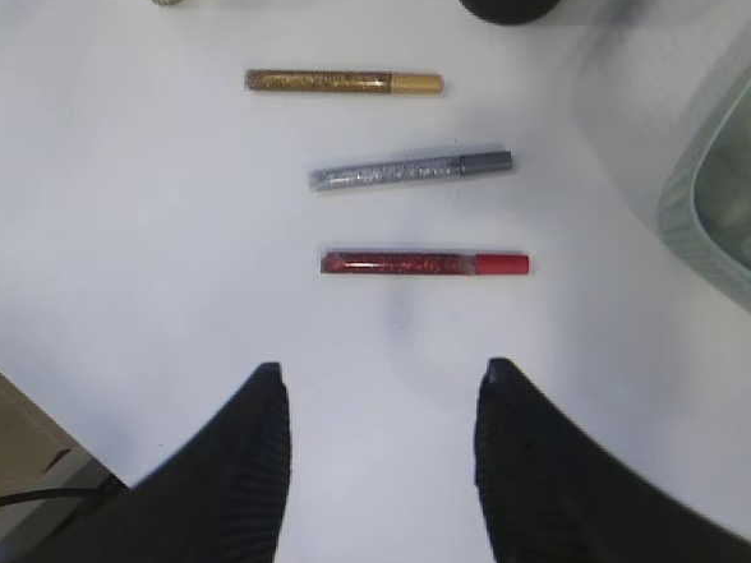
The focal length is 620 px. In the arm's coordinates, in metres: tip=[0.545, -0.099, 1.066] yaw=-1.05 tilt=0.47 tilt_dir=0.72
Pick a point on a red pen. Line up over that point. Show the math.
Red pen: at (424, 264)
Going straight down, the gripper lands at: (414, 300)
Offset right in the picture ~ 0.008 m
Offset up in the picture ~ 0.023 m
Picture right, in the arm's axes = (cos(yaw), sin(yaw)) = (cos(-1.05), sin(-1.05)) = (0.498, -0.867)
Picture up, in the arm's axes = (-sin(yaw), cos(yaw)) = (0.867, 0.498)
Move = offset right * picture right + offset up * picture up = 0.008 * (0.498, -0.867) + 0.023 * (0.867, 0.498) = (0.024, 0.005) m
Target = tip + move = (0.545, -0.099) + (0.024, 0.005) = (0.569, -0.094) m
Distance to move = sqrt(0.024**2 + 0.005**2) = 0.025 m
Lined up before the move (within 0.02 m)? 0.025 >= 0.02, so no
